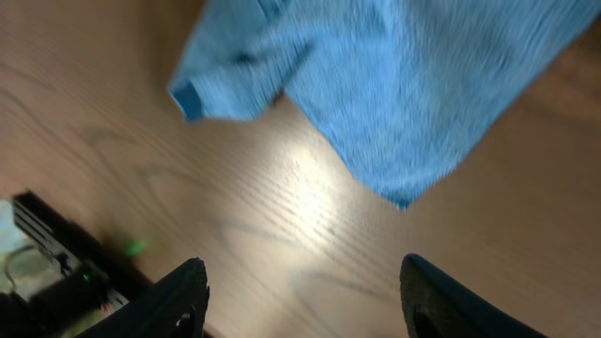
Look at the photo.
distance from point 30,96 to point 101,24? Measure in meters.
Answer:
roughly 0.188 meters
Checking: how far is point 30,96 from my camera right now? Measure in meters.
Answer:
roughly 0.403 meters
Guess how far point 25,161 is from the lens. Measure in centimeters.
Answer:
roughly 45.8 centimeters
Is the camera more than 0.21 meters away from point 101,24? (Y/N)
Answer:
Y
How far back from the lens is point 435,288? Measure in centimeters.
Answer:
roughly 7.1 centimeters
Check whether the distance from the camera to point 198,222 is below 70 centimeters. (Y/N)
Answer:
Y
